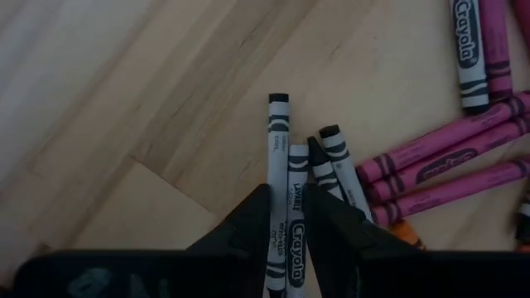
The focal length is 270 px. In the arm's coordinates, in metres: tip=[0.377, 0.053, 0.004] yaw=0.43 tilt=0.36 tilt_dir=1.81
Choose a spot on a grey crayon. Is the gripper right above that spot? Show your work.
Grey crayon: at (474, 95)
Spot straight below the gripper: (291, 198)
Error right in the image ≈ 0.077 m
Error up in the image ≈ 0.042 m
Image right, in the arm's axes = (cos(yaw), sin(yaw)) = (cos(0.43), sin(0.43)) = (0.909, 0.417)
Image up, in the arm's axes = (-sin(yaw), cos(yaw)) = (-0.417, 0.909)
Move = error right × image right + error up × image up = 0.077 × (0.909, 0.417) + 0.042 × (-0.417, 0.909) = (0.052, 0.070) m
Goal = tip + move = (0.377, 0.053) + (0.052, 0.070) = (0.429, 0.123) m
Length of the move = √(0.052² + 0.070²) = 0.087 m
Lined up (within 0.02 m)? 0.087 ≥ 0.02, so no
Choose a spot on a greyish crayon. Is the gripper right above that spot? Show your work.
Greyish crayon: at (278, 99)
Spot straight below the gripper: (291, 198)
Error right in the image ≈ -0.005 m
Error up in the image ≈ 0.039 m
Image right, in the arm's axes = (cos(yaw), sin(yaw)) = (cos(0.43), sin(0.43)) = (0.909, 0.417)
Image up, in the arm's axes = (-sin(yaw), cos(yaw)) = (-0.417, 0.909)
Move = error right × image right + error up × image up = -0.005 × (0.909, 0.417) + 0.039 × (-0.417, 0.909) = (-0.021, 0.033) m
Goal = tip + move = (0.377, 0.053) + (-0.021, 0.033) = (0.356, 0.086) m
Length of the move = √((-0.021)² + 0.033²) = 0.039 m
Lined up (within 0.02 m)? 0.039 ≥ 0.02, so no
